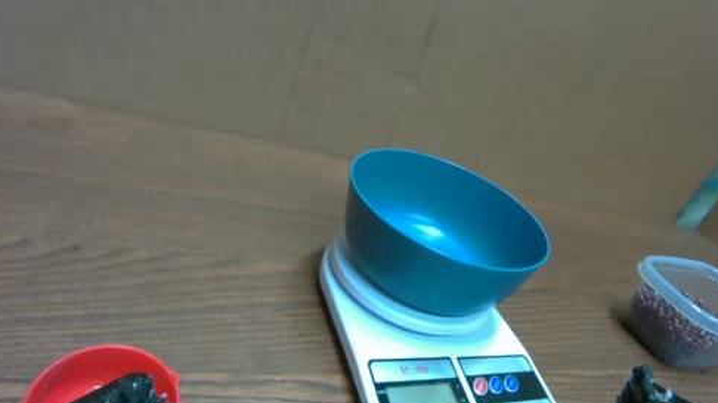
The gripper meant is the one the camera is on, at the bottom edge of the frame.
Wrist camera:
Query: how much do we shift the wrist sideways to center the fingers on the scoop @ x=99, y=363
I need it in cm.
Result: 14.7 to the left
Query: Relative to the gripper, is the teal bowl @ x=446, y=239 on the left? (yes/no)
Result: No
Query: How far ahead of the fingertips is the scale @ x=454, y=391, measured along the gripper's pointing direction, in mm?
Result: 175
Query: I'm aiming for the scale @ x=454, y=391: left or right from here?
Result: right
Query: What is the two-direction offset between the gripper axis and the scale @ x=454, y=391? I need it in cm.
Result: 4.1 to the right / 17.0 down
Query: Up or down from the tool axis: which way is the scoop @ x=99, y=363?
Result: down
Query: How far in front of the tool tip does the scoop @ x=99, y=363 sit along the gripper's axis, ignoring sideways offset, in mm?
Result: 113
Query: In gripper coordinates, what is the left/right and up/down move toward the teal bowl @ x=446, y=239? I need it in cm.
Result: 4.9 to the right / 13.4 down
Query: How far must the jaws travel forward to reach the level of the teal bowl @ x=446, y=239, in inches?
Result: 13.1
